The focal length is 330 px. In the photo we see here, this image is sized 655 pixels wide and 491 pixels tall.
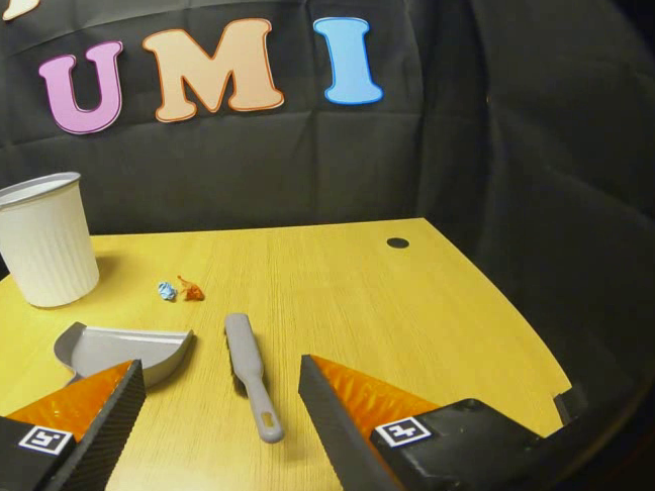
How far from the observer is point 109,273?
0.616m

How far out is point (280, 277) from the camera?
2.252 ft

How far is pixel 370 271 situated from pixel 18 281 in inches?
29.83

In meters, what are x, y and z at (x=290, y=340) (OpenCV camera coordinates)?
(-0.052, 0.176, 0.505)

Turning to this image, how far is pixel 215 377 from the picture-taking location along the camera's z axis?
40.8 cm

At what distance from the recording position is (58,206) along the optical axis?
0.430 metres

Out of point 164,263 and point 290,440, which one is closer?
point 290,440

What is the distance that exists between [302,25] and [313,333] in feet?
2.899

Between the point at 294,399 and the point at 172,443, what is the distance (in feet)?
0.557

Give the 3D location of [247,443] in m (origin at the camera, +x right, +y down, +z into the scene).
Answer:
(-0.070, 0.270, 0.314)

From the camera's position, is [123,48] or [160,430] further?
[123,48]

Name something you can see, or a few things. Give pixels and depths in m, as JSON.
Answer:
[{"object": "table", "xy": [379, 305], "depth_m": 0.617}]

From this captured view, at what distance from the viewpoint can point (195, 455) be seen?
11.06 inches

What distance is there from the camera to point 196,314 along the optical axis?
0.534m

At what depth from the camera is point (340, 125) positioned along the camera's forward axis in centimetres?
88.4

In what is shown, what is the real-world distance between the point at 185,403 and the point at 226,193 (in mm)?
696

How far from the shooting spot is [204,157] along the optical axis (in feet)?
2.724

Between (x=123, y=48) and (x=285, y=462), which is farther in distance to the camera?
(x=123, y=48)
